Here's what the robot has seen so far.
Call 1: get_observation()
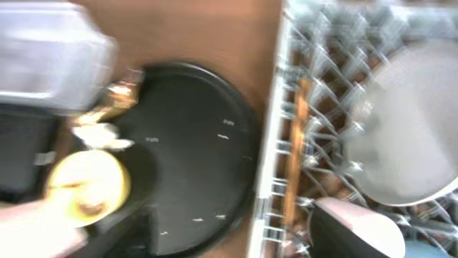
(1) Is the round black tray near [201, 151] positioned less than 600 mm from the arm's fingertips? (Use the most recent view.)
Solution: yes
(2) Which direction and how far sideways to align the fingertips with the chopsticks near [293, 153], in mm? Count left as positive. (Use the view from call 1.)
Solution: -105
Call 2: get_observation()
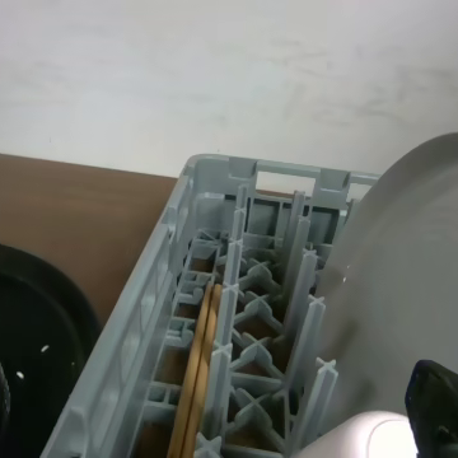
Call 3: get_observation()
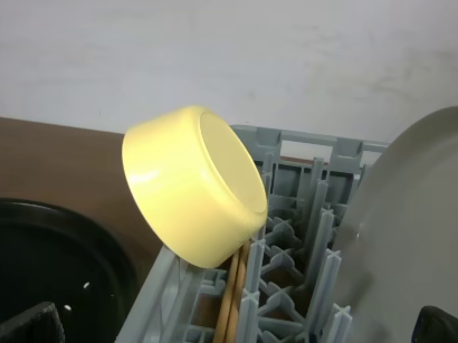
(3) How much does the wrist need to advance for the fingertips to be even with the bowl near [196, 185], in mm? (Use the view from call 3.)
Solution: 122
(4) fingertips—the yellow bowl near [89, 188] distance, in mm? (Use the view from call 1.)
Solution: 403
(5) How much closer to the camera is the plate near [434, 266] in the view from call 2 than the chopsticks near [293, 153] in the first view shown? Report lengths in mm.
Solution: 130
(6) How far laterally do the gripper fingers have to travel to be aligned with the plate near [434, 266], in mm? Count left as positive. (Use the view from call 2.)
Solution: -136
